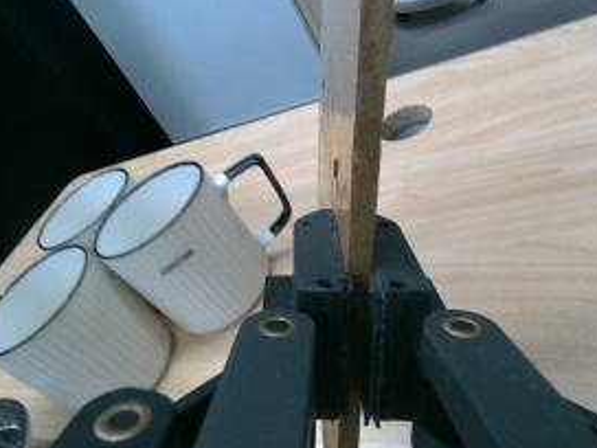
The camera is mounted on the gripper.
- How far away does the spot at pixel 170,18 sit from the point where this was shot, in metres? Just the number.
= 1.626
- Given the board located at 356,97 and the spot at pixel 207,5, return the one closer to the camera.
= board located at 356,97
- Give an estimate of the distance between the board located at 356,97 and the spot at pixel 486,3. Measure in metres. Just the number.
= 1.976
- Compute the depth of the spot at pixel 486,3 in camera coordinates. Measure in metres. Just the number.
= 1.744
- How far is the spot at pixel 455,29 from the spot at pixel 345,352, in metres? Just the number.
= 1.881
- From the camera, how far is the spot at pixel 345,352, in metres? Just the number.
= 0.084
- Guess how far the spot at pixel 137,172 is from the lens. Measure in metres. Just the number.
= 0.633
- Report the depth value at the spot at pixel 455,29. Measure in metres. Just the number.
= 1.723
